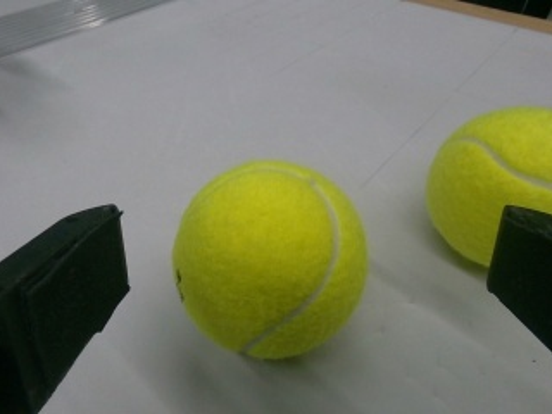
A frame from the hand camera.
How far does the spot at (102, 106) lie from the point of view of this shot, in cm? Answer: The spot at (102, 106) sits about 26.3 cm away.
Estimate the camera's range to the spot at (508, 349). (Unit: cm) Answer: Roughly 14.2 cm from the viewpoint.
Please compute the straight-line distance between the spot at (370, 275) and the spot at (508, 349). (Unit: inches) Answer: Around 2.3 in, point to point.
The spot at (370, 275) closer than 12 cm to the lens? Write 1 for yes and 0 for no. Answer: 0
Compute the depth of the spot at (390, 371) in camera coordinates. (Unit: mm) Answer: Around 136 mm.
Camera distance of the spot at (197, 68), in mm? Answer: The spot at (197, 68) sits about 299 mm away.
